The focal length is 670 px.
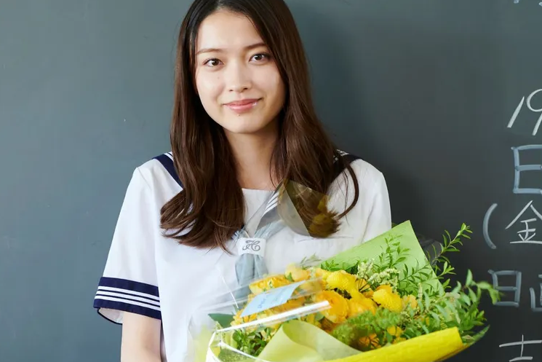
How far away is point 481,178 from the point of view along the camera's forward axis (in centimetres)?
176

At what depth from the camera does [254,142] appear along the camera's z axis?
1511mm

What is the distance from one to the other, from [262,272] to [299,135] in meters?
0.33

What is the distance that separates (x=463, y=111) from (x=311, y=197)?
616 millimetres

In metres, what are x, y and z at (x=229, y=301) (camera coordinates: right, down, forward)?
(-0.07, 0.20, 1.09)

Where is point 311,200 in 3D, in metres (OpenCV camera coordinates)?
(0.08, 0.04, 1.34)

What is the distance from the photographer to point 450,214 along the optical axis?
175 cm

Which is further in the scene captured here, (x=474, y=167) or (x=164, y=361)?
(x=474, y=167)

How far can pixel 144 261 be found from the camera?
1376 mm

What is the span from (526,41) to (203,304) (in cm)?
115

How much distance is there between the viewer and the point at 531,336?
5.77 ft

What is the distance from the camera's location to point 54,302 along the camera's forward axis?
5.40 feet

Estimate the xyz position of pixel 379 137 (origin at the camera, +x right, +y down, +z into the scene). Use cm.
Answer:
(28, -11, 174)

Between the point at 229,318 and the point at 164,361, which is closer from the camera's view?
the point at 229,318

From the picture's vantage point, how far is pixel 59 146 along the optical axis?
1.66m

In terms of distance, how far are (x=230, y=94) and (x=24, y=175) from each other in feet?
2.04

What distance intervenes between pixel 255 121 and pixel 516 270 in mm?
835

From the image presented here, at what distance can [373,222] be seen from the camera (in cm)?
144

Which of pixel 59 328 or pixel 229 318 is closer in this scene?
pixel 229 318

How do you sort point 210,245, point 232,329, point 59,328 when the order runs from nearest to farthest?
point 232,329 → point 210,245 → point 59,328

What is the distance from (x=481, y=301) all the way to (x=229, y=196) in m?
0.77

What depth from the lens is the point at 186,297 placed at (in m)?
1.33

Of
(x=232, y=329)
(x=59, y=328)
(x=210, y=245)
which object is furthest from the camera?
(x=59, y=328)
